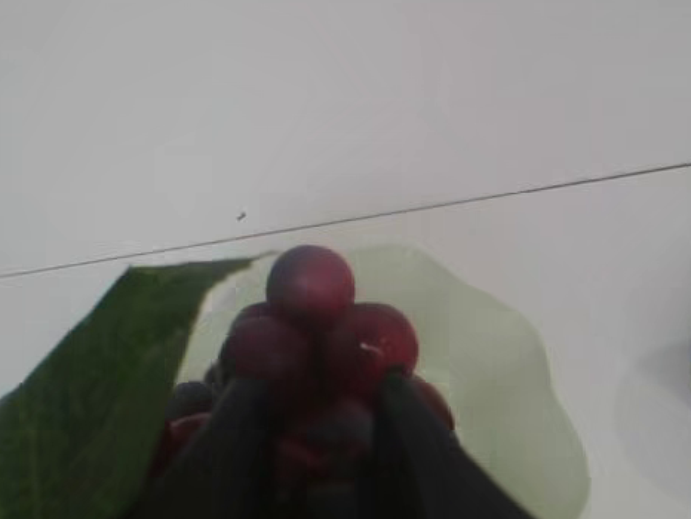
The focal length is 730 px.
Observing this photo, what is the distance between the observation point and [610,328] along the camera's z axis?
439 mm

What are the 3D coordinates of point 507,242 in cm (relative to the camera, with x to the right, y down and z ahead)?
(10.1, -1.1, 45.9)

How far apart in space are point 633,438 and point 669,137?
0.639 ft

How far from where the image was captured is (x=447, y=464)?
9.1 centimetres

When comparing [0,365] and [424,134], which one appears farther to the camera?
[424,134]

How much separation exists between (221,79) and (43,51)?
13.5cm

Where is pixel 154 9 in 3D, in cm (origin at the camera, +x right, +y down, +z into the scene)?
(-14.1, -18.5, 53.0)

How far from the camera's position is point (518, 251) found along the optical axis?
0.457 meters

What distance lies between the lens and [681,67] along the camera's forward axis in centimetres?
50.0

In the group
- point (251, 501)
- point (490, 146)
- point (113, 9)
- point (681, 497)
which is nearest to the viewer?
point (251, 501)

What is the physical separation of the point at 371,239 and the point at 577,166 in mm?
141

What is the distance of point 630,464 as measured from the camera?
0.412 metres

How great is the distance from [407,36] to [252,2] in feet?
0.382

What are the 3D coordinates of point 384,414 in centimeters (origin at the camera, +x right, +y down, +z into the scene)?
(0.5, 2.2, 10.4)

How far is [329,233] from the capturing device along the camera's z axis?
46.4cm

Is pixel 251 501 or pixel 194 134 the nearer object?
pixel 251 501

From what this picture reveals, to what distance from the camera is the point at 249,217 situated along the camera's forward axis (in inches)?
18.53

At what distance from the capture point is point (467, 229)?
0.463 meters

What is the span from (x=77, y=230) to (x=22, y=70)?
0.138 meters

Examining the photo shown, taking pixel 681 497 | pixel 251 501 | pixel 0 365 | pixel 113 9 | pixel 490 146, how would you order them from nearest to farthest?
pixel 251 501 < pixel 681 497 < pixel 0 365 < pixel 490 146 < pixel 113 9

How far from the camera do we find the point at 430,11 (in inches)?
20.56

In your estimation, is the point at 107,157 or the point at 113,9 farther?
the point at 113,9

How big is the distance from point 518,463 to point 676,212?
0.607ft
